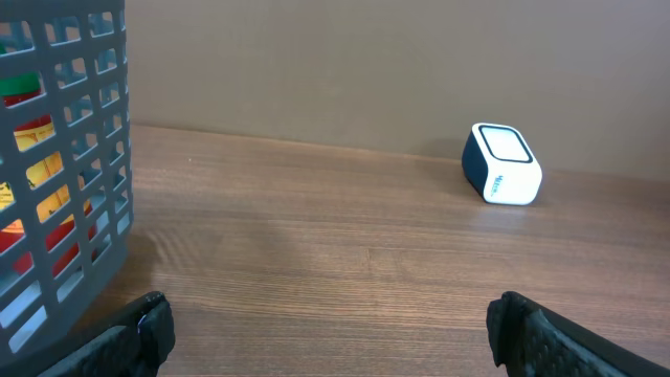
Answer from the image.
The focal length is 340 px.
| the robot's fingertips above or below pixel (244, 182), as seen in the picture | below |
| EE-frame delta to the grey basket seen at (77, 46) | 0.15 metres to the left, then 0.06 metres up, then 0.14 metres forward |
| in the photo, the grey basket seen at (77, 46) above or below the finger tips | above |
